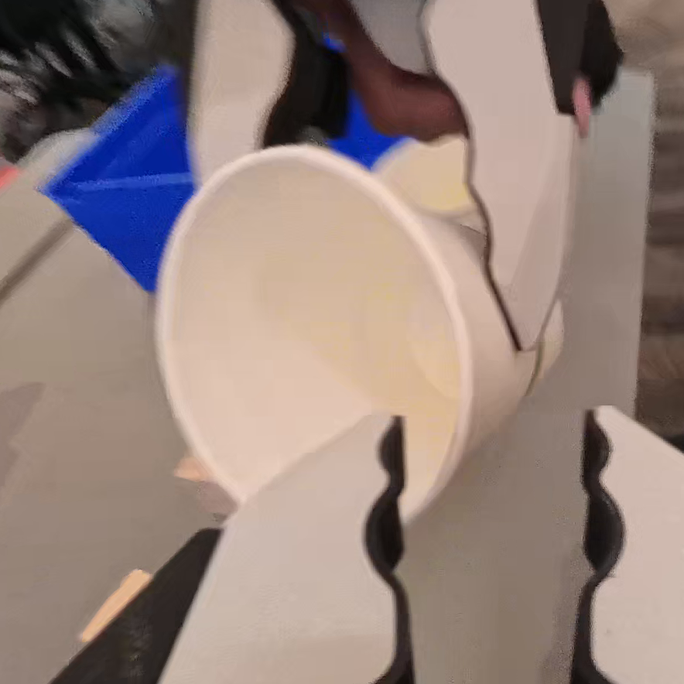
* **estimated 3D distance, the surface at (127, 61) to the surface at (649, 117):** 3905 mm.
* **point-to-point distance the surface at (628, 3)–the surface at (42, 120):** 3704 mm.
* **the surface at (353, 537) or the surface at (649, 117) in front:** The surface at (353, 537).
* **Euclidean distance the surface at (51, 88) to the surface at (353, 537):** 3667 mm.
